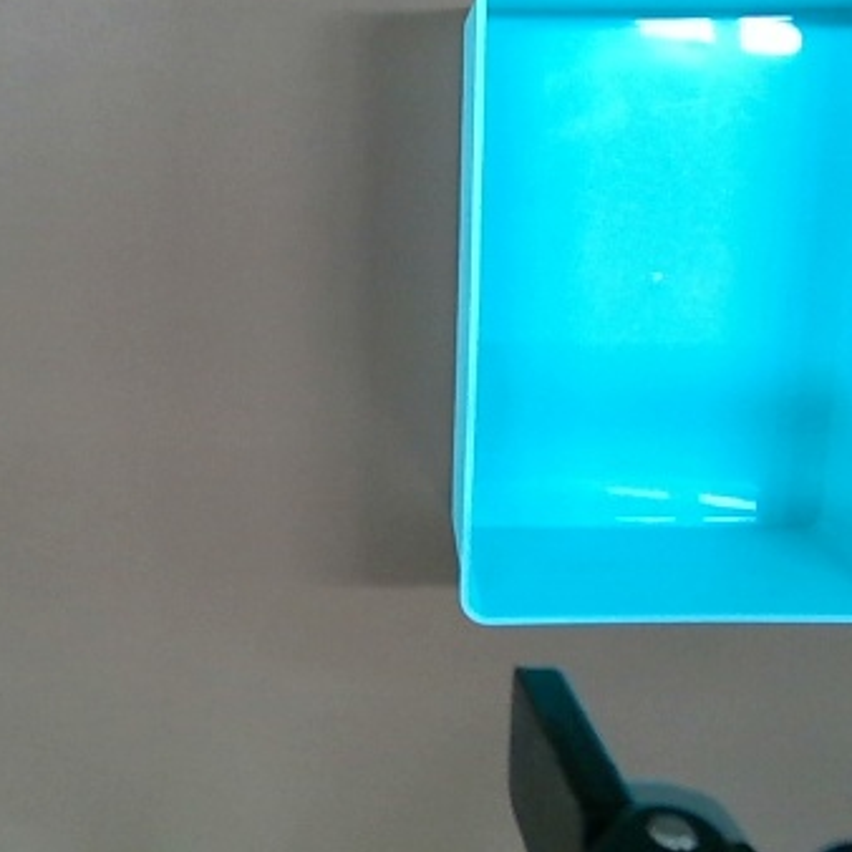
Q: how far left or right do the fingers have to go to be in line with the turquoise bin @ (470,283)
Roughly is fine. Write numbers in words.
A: ten centimetres right
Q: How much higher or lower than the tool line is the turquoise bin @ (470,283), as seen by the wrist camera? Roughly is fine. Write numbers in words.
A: five centimetres up
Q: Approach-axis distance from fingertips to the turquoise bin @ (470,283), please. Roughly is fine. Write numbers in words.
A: thirty-one centimetres
